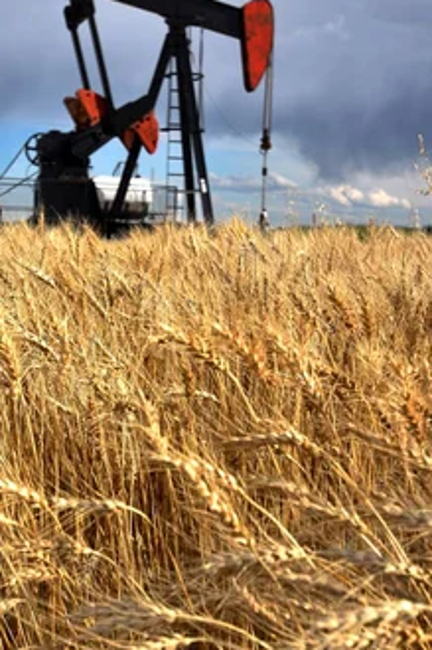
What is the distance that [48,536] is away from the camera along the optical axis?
1640mm

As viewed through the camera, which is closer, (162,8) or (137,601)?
(137,601)

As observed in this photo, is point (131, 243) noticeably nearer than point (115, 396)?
No

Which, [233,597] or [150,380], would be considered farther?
[150,380]

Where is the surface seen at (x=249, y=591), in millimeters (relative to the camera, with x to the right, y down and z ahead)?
(43, 336, 1278)

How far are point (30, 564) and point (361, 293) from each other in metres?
1.20

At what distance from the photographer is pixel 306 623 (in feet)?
3.91

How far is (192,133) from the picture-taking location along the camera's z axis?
40.5ft

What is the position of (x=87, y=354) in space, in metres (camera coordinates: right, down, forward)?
(-0.29, 0.07, 2.35)

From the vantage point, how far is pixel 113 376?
2.06 meters

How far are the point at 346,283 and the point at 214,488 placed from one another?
1.87 metres

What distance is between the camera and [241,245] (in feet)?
13.9

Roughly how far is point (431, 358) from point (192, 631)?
1.25 m

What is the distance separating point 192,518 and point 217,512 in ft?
2.42

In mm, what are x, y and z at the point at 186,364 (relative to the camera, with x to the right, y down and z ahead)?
(-58, 78, 2025)

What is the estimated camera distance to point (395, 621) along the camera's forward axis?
1.06 meters

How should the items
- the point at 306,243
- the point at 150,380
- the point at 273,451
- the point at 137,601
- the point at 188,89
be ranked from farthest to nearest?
the point at 188,89
the point at 306,243
the point at 150,380
the point at 273,451
the point at 137,601

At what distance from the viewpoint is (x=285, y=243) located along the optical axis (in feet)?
14.7

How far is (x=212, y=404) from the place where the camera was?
2.29m

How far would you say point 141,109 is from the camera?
12.4 m

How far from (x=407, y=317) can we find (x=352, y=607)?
188 cm

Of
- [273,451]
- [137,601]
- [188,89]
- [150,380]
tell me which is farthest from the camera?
[188,89]

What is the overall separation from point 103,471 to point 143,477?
23 centimetres
